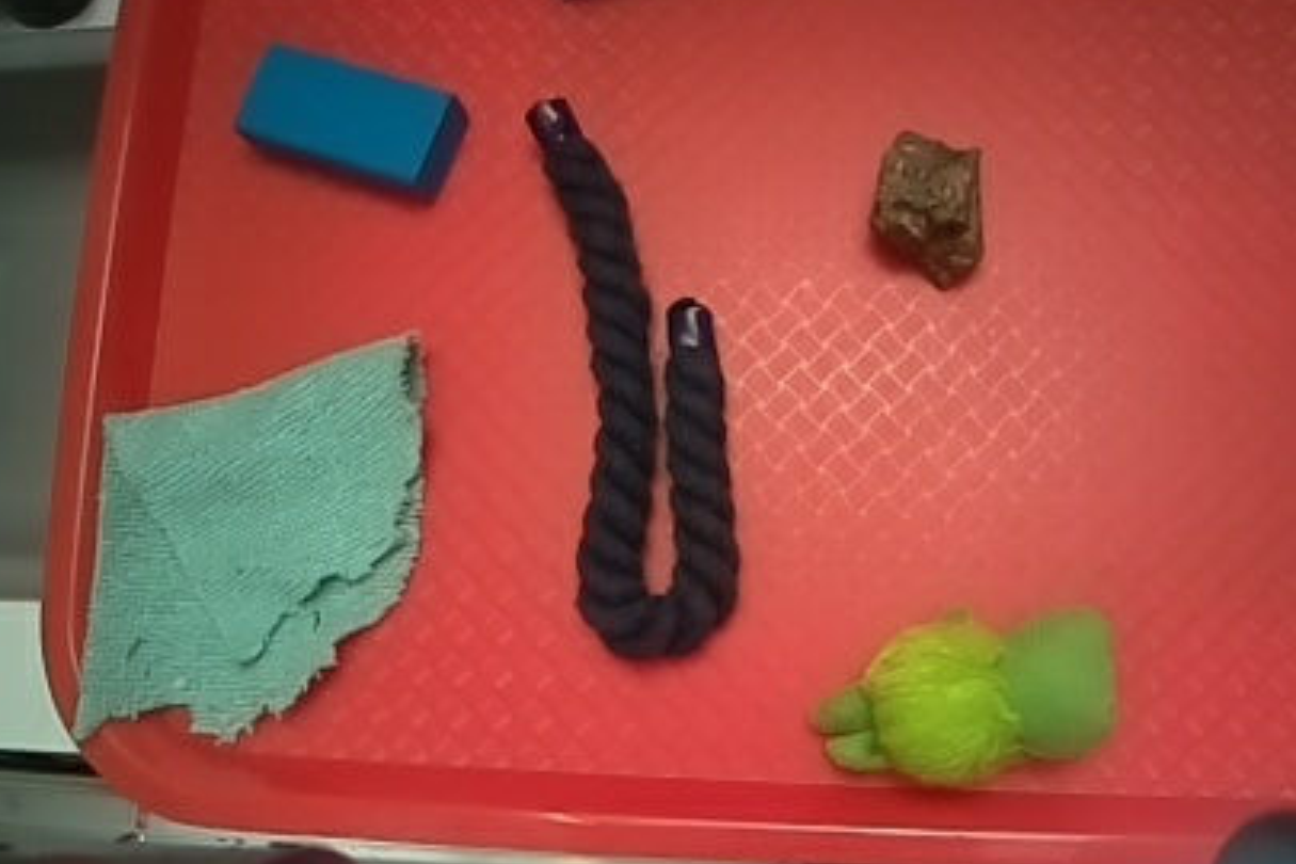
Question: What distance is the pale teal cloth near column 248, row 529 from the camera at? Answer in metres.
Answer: ~0.318 m

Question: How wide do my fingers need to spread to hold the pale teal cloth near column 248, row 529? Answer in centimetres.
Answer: ~10.0 cm

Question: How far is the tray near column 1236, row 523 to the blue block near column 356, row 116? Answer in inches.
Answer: ~11.9 in

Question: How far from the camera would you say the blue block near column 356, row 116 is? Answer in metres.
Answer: ~0.325 m

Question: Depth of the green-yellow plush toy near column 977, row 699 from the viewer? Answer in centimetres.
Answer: ~28.9 cm

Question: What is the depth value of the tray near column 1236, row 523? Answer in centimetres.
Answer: ~32.1 cm

